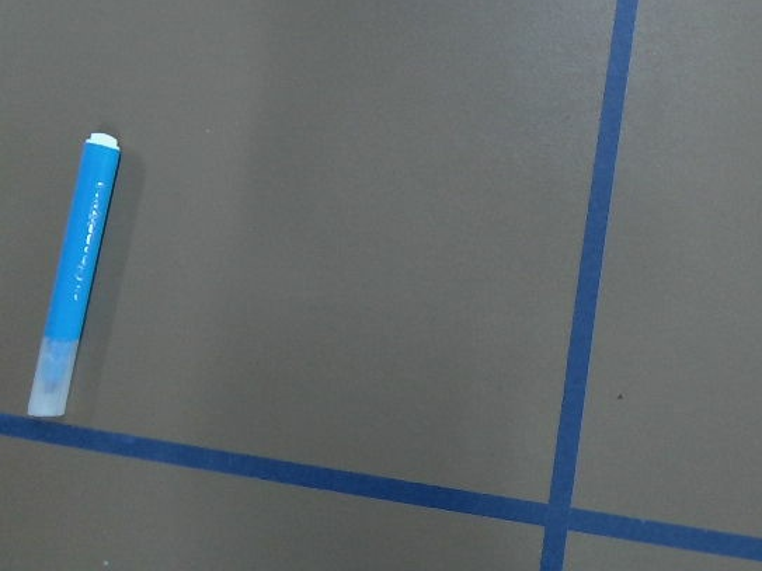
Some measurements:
- lens-to-blue pen distance: 312 mm
- the blue pen long side: 137 mm
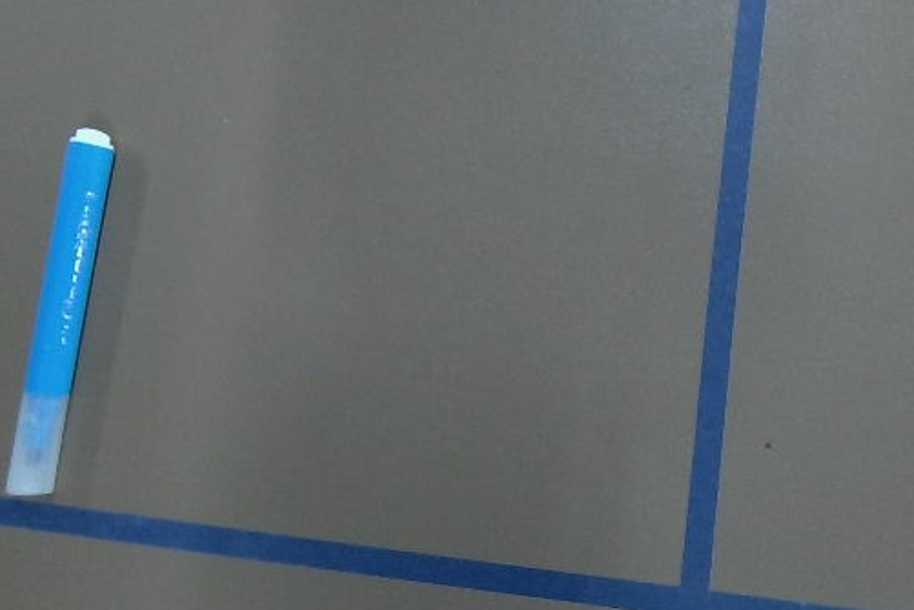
- lens-to-blue pen distance: 315 mm
